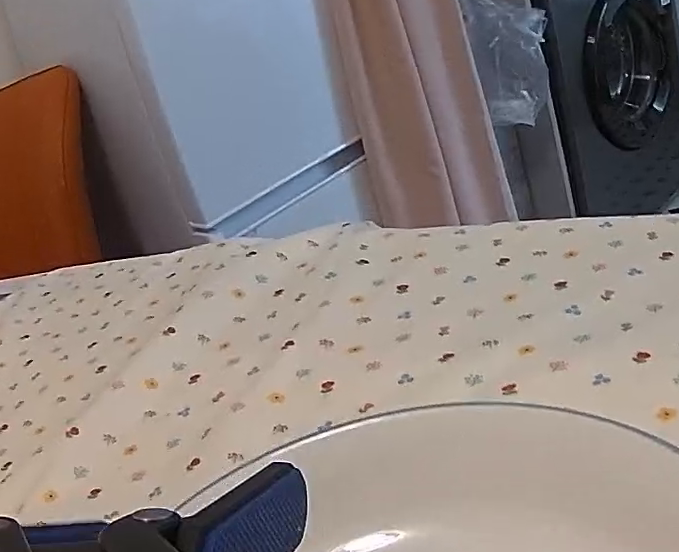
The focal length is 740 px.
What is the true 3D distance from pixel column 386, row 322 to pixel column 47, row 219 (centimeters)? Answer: Around 90.4 cm
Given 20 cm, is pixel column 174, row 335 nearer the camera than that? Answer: Nope
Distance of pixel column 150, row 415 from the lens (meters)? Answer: Around 0.370 m
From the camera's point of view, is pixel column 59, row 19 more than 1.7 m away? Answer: Nope
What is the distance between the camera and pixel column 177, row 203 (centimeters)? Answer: Around 109.4 cm
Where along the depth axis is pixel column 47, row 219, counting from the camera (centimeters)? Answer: Around 112.4 cm
